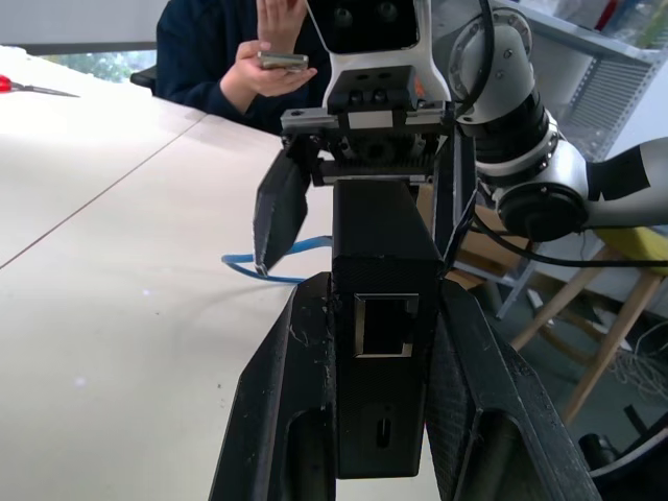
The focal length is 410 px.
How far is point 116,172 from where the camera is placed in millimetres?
469

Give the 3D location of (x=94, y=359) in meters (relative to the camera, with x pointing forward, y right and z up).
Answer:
(0.261, -0.154, -0.068)

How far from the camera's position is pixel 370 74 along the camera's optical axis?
6.89 inches

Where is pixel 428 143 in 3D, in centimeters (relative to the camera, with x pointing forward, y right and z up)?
(17.4, 4.0, 4.7)

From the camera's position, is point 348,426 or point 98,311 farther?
point 98,311

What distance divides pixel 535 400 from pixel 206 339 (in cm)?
27.6

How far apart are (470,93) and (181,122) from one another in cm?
55.5

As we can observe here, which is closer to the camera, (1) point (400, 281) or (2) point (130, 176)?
(1) point (400, 281)

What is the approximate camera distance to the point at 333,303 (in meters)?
0.08

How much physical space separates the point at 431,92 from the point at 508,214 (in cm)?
17.4

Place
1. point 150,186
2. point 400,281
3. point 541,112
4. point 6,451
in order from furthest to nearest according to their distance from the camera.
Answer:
point 150,186
point 541,112
point 6,451
point 400,281

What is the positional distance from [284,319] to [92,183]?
0.45 meters

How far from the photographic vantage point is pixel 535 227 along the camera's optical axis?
32.3cm

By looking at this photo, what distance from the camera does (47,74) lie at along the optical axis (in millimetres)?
673

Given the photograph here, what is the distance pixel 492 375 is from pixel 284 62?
25.74 inches

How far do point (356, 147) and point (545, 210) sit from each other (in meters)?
0.20

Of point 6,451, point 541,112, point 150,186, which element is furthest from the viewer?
point 150,186

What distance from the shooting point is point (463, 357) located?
6.6cm

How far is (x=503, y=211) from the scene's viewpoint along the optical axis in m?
0.33

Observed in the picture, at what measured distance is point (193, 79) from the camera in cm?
80.1

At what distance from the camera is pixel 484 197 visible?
0.35m

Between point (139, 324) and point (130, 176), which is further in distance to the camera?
point (130, 176)

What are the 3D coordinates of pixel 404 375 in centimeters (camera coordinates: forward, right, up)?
(8.1, 1.4, -2.4)
